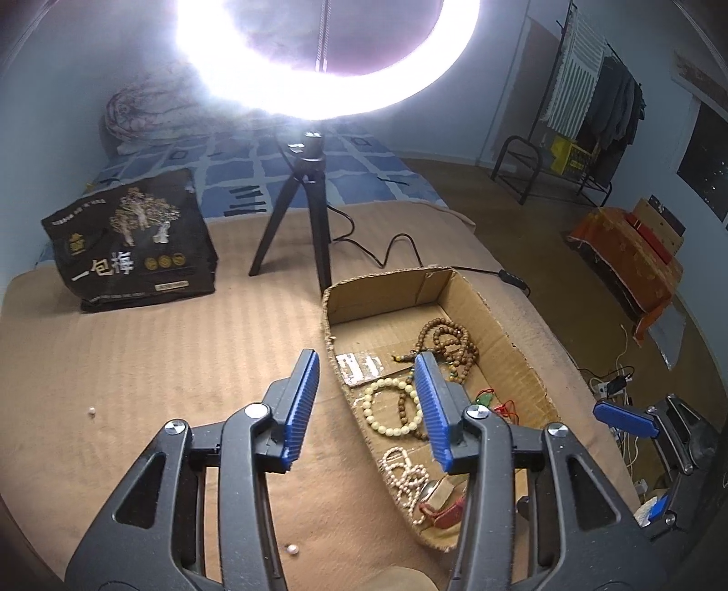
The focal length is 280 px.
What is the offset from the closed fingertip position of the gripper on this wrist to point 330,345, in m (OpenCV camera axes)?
(-0.029, 0.015, 0.102)

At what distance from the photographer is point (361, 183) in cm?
61.3

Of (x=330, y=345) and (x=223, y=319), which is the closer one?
(x=330, y=345)

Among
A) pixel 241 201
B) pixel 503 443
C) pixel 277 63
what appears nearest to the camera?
pixel 503 443

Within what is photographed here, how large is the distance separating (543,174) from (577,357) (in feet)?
6.098

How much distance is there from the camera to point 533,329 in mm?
373

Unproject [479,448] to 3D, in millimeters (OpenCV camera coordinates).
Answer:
(32, 45, 65)

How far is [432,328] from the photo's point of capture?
33.3cm

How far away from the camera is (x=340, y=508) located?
7.35 inches

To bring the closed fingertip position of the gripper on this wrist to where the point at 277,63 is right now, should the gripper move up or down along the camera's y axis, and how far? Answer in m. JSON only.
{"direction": "up", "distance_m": 0.223}

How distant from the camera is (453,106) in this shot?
4.938 ft

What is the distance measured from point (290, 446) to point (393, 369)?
0.225 meters

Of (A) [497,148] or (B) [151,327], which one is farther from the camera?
(A) [497,148]

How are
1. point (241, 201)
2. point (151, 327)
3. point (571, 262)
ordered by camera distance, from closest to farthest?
1. point (151, 327)
2. point (241, 201)
3. point (571, 262)

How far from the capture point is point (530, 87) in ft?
4.730

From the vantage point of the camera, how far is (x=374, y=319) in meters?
0.333

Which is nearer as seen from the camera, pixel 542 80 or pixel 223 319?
pixel 223 319

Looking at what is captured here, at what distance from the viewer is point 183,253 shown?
28.1 cm

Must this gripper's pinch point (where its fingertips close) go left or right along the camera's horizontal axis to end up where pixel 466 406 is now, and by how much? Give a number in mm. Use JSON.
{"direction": "right", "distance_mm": 33}

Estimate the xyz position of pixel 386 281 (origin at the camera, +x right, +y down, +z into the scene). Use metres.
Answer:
(0.024, -0.006, 0.309)

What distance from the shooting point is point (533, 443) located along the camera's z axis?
0.063 metres

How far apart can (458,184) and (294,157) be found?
60.77 inches

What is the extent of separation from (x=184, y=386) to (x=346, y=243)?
1.010ft

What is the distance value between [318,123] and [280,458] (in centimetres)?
27.3

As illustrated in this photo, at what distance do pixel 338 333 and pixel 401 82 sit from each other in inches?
10.53

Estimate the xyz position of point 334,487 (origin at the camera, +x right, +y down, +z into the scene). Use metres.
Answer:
(-0.027, 0.177, 0.200)

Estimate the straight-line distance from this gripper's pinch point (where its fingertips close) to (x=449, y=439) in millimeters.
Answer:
66
